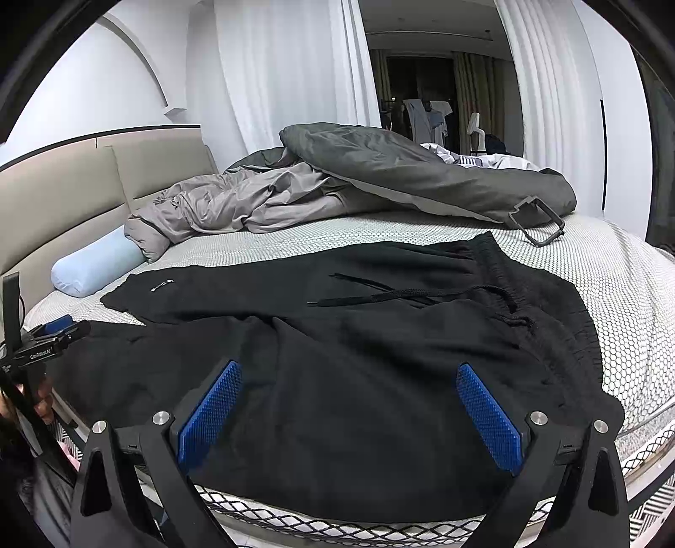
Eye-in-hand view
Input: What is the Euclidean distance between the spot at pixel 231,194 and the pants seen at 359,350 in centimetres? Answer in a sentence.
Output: That's roughly 90.5 centimetres.
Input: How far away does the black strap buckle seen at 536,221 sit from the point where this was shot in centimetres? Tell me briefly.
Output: 54.3 centimetres.
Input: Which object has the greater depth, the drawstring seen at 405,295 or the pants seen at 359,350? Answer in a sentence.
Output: The drawstring sits farther back.
